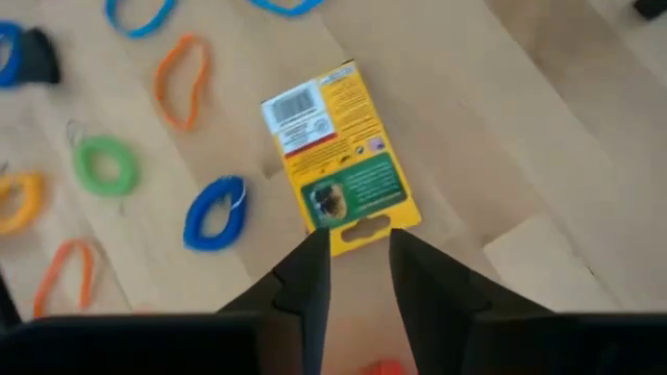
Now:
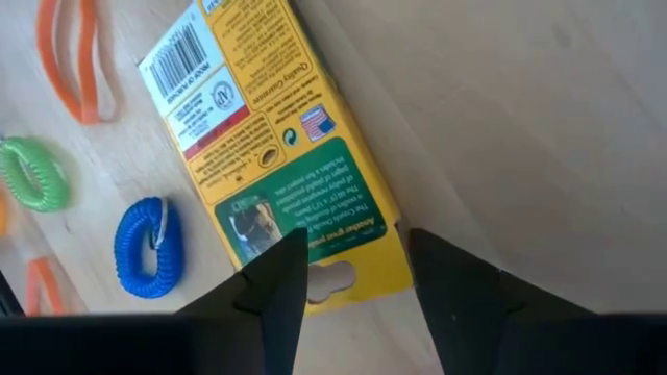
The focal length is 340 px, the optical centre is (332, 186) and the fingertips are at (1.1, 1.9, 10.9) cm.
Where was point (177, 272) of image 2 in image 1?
[235, 232]
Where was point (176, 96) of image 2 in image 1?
[288, 122]
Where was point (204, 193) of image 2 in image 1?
[295, 178]
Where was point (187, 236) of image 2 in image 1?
[250, 204]
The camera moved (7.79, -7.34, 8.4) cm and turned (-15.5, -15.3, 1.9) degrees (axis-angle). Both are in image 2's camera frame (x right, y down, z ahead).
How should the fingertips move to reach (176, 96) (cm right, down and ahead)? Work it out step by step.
Same point in image 1: (288, 122)
Lens distortion: small
Corrected for the turn = (288, 122) rotated by (15.5, 15.3, -1.9) degrees = (376, 19)
Disparity in x = 376 - 176 = 200 px
Pixels from centre = 376 - 332 = 44 px
Depth = (focal length * move right - pixels from centre * move ahead) / disparity = (340 * 7.79 - 44 * 8.4) / 200 = (2648.6 - 369.6) / 200 = 2279 / 200 = 11.4 cm
Right of the camera = (x - centre x) * depth / focal length = (176 - 332) * 11.4 / 340 = -5.2 cm
Down from the camera = (y - centre y) * depth / focal length = (96 - 186) * 11.4 / 340 = -3.0 cm
Offset = (right, down, depth) - fingertips = (-5.2, -3.0, 11.4) - (1.1, 1.9, 10.9) = (-6.3, -4.9, 0.5) cm
Between the fingers? no
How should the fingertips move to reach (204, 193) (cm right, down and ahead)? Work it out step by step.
Same point in image 1: (295, 178)
Lens distortion: small
Corrected for the turn = (295, 178) rotated by (15.5, 15.3, -1.9) degrees = (385, 82)
Disparity in x = 385 - 204 = 181 px
Pixels from centre = 385 - 332 = 53 px
Depth = (focal length * move right - pixels from centre * move ahead) / disparity = (340 * 7.79 - 53 * 8.4) / 181 = (2648.6 - 445.2) / 181 = 2203.4 / 181 = 12.2 cm
Right of the camera = (x - centre x) * depth / focal length = (204 - 332) * 12.2 / 340 = -4.6 cm
Down from the camera = (y - centre y) * depth / focal length = (193 - 186) * 12.2 / 340 = 0.3 cm
Offset = (right, down, depth) - fingertips = (-4.6, 0.3, 12.2) - (1.1, 1.9, 10.9) = (-5.7, -1.6, 1.3) cm
Between the fingers? no
